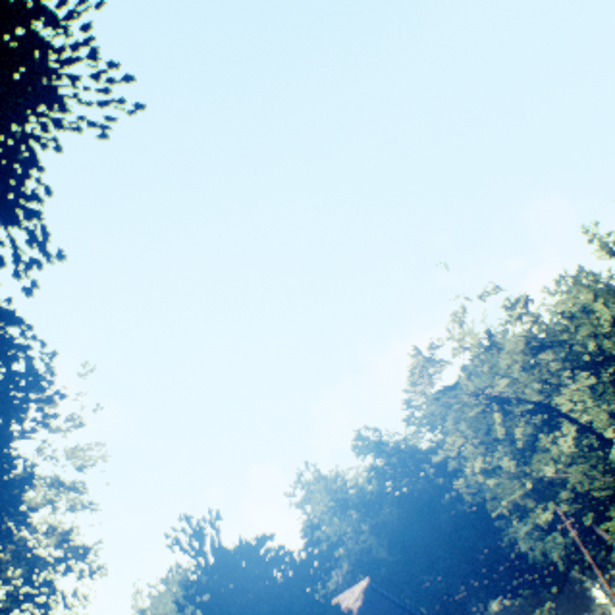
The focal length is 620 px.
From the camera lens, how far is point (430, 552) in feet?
240

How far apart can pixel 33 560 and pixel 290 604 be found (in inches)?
849

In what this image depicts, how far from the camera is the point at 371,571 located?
214ft

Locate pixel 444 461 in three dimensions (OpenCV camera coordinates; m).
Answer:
(16.76, 19.55, 76.23)

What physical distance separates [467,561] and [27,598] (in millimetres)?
53272

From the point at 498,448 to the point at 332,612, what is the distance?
2353 inches

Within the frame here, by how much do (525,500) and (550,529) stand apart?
8618 mm

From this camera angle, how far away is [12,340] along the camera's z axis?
1756cm

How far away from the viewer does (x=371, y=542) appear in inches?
2662

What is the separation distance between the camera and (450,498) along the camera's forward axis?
7254 centimetres

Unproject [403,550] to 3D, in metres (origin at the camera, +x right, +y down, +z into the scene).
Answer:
(11.28, 28.98, 70.72)

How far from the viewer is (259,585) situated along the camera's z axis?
11.1m

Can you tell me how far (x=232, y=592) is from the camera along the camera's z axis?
11505 millimetres

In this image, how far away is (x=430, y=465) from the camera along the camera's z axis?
244ft

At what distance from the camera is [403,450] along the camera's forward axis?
77058 millimetres

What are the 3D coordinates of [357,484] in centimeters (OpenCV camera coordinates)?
(574, 2113, 7089)
